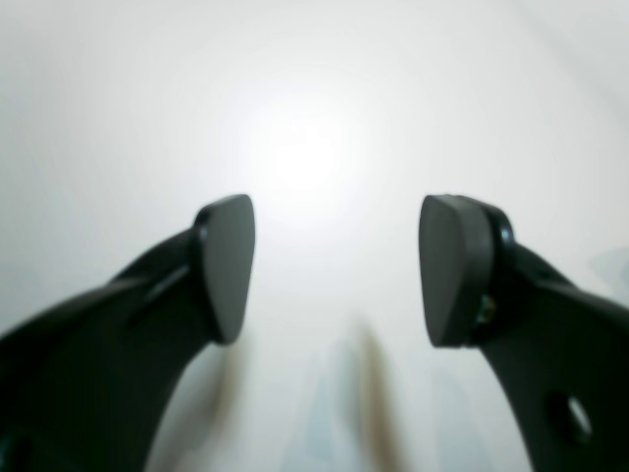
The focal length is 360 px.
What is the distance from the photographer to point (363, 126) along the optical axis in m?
0.21

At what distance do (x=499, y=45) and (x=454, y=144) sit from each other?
89mm

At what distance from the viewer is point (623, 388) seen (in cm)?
5.0

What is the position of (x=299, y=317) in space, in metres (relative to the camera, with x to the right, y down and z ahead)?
(-0.007, 0.041, 0.180)

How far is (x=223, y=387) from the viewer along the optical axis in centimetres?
17.0

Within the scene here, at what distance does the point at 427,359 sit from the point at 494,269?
0.12 m

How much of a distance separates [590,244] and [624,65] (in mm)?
146

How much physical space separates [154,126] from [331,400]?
171mm

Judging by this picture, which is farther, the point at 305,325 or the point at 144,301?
the point at 305,325

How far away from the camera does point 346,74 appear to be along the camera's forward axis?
0.22 m

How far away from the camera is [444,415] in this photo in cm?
17.2

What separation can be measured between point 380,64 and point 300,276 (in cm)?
14.3

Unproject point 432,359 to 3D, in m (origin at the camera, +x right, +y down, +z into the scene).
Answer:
(0.061, 0.064, 0.179)

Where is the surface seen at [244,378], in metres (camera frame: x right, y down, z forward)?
(-0.032, 0.068, 0.171)

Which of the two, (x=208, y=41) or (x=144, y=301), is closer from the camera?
(x=144, y=301)

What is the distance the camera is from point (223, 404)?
16.8cm

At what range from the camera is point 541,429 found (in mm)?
68

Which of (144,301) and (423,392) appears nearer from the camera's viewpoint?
(144,301)

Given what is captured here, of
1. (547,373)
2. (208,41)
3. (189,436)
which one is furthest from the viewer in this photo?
(208,41)

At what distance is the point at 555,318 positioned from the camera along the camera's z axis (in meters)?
0.06

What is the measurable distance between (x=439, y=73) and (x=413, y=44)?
2.6cm

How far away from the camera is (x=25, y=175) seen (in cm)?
19.0

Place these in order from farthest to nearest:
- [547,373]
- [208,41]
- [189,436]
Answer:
[208,41]
[189,436]
[547,373]
